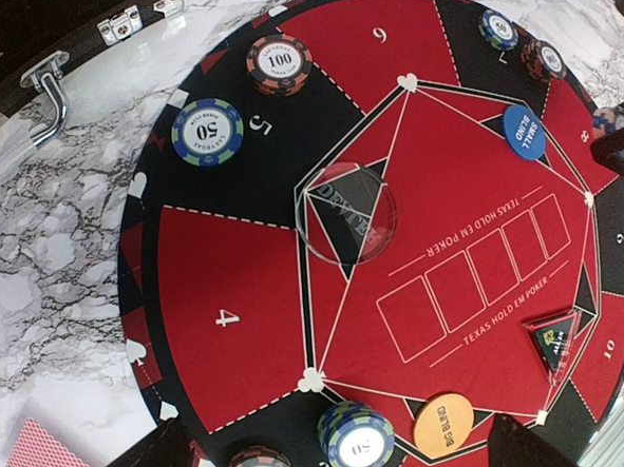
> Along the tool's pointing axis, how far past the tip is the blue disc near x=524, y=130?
208 mm
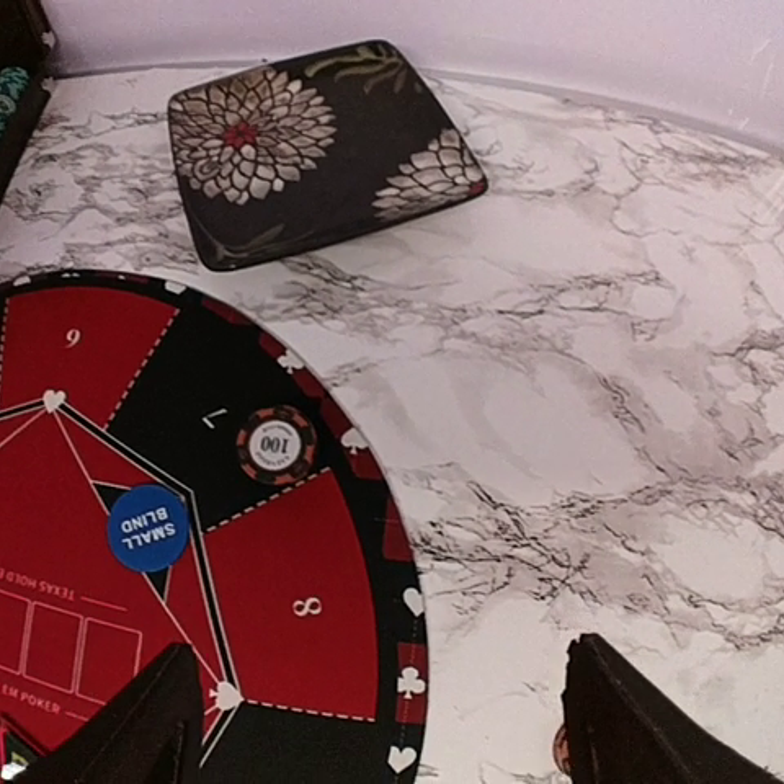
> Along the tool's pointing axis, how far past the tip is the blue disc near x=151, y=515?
164 mm
